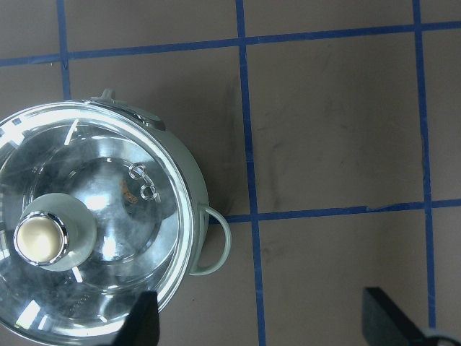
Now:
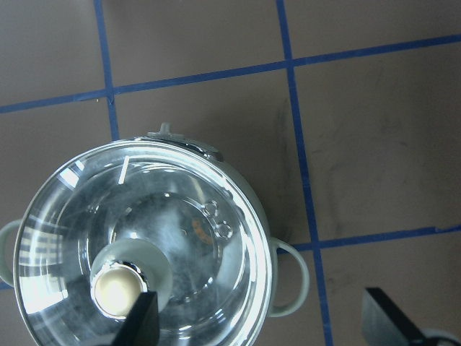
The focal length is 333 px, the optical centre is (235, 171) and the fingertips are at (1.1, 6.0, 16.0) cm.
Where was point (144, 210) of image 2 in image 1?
[87, 174]
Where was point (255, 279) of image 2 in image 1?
[180, 242]
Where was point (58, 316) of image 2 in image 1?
[2, 274]
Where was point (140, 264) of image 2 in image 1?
[64, 217]
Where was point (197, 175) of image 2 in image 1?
[133, 140]
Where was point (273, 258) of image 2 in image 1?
[198, 223]
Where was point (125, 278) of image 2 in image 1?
[48, 228]
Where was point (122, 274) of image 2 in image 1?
[45, 224]
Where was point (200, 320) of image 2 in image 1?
[129, 282]
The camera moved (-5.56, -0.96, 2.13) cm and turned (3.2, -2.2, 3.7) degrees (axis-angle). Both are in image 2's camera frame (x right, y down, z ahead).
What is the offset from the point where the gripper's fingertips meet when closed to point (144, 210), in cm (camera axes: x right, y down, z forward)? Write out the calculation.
Same point in image 1: (87, 174)
Lens distortion: small
With the camera's turn undone = (87, 174) rotated by (-3.2, 2.2, -3.7) degrees = (103, 201)
Shift in x = 103 - 144 = -41 px
Pixels from centre = 103 - 235 = -132 px
Depth = (focal length * move right - pixels from centre * move ahead) / shift = (333 * (-5.56) - (-132) * 2.13) / (-41) = (-1851.48 - (-281.16)) / (-41) = -1570.32 / (-41) = 38.3 cm
Right of the camera = (x - centre x) * depth / focal length = (144 - 235) * 38.3 / 333 = -10.5 cm
Down from the camera = (y - centre y) * depth / focal length = (210 - 171) * 38.3 / 333 = 4.5 cm
From the fingertips = (right, down, depth) - fingertips = (-10.5, 4.5, 38.3) - (1.1, 6.0, 16.0) = (-11.6, -1.5, 22.3) cm
Between the fingers? no
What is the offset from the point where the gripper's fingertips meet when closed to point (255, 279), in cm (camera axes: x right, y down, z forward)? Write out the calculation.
Same point in image 1: (180, 242)
Lens distortion: small
With the camera's turn undone = (180, 242) rotated by (-3.2, 2.2, -3.7) degrees = (198, 264)
Shift in x = 198 - 255 = -57 px
Pixels from centre = 198 - 235 = -37 px
Depth = (focal length * move right - pixels from centre * move ahead) / shift = (333 * (-5.56) - (-37) * 2.13) / (-57) = (-1851.48 - (-78.81)) / (-57) = -1772.67 / (-57) = 31.1 cm
Right of the camera = (x - centre x) * depth / focal length = (255 - 235) * 31.1 / 333 = 1.9 cm
Down from the camera = (y - centre y) * depth / focal length = (279 - 171) * 31.1 / 333 = 10.1 cm
From the fingertips = (right, down, depth) - fingertips = (1.9, 10.1, 31.1) - (1.1, 6.0, 16.0) = (0.8, 4.1, 15.1) cm
Between the fingers? no
